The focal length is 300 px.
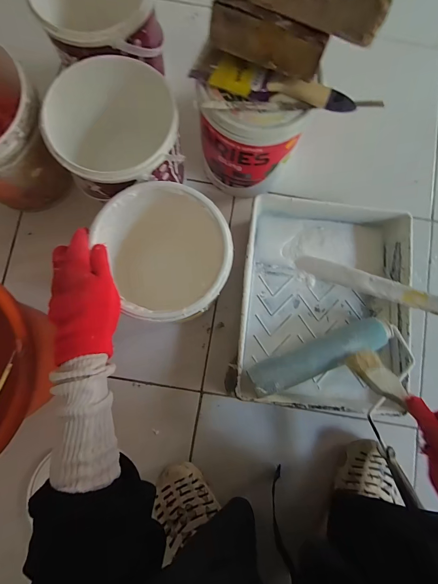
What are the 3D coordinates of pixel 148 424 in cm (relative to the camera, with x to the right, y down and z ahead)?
(-12.5, 23.6, 52.6)

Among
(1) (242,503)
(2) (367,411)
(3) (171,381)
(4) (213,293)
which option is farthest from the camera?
(3) (171,381)

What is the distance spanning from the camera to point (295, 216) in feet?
1.826

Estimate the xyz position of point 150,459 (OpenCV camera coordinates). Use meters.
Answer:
(-0.119, 0.291, 0.515)

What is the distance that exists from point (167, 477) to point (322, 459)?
269 mm

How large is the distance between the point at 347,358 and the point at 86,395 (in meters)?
0.368

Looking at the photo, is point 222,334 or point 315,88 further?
point 222,334

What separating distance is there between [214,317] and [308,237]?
23.5 centimetres

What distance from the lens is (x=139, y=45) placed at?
45.7 centimetres

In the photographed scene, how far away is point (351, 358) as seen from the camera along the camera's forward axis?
45.2 centimetres

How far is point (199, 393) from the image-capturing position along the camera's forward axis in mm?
539

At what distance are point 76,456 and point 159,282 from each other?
30.0 cm

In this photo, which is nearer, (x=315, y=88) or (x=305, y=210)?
(x=315, y=88)

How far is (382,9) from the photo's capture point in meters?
0.307

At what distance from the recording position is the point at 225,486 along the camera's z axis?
0.508 m

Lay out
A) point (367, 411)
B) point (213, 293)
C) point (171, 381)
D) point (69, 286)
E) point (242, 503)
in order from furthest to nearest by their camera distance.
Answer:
point (171, 381), point (367, 411), point (242, 503), point (213, 293), point (69, 286)

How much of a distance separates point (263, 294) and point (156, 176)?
26.5 cm

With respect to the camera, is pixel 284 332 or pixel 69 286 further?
pixel 284 332

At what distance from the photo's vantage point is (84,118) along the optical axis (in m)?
0.436

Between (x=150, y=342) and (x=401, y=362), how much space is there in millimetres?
435

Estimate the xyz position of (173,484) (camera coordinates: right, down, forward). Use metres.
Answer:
(-0.073, 0.310, 0.476)

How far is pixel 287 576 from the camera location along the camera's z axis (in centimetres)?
37.5

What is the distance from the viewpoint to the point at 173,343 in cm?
54.7
